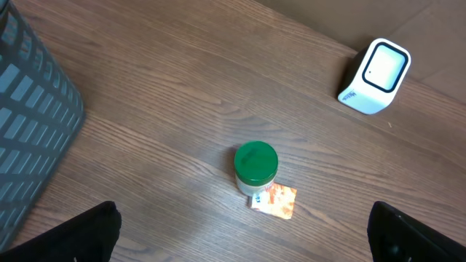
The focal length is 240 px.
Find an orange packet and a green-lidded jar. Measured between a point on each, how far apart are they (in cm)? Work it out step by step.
Orange packet: pixel (272, 202), depth ≈ 40.4 cm
Green-lidded jar: pixel (256, 157), depth ≈ 35.5 cm
Difference in the image plane ≈ 8.9 cm
Depth difference = 40.4 - 35.5 = 4.9 cm
Distance = √(difference in the image plane² + depth difference²) = √(8.9² + 4.9²) = 10.2 cm
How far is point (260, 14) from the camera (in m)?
0.524
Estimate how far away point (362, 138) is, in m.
0.494
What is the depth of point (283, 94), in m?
0.486
